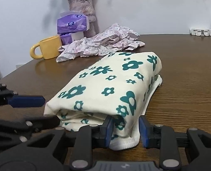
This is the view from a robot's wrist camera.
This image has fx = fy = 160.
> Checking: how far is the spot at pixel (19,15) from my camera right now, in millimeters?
1034 millimetres
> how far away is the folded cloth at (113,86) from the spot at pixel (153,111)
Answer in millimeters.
87 millimetres
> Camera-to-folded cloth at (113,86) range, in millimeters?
174 millimetres
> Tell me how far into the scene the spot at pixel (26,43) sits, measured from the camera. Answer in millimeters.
1132 millimetres
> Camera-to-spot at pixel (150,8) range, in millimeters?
677 millimetres
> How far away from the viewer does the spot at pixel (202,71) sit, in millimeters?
299 millimetres
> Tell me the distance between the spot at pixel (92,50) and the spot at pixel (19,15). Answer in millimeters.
956 millimetres
